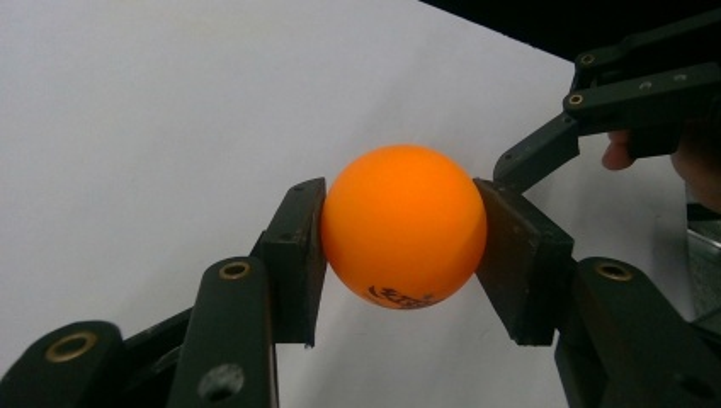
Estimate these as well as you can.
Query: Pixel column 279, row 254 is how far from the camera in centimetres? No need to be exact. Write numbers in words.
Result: Seven centimetres.
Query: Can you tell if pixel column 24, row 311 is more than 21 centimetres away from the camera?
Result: Nope.
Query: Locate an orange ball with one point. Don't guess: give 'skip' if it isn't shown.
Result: column 403, row 237
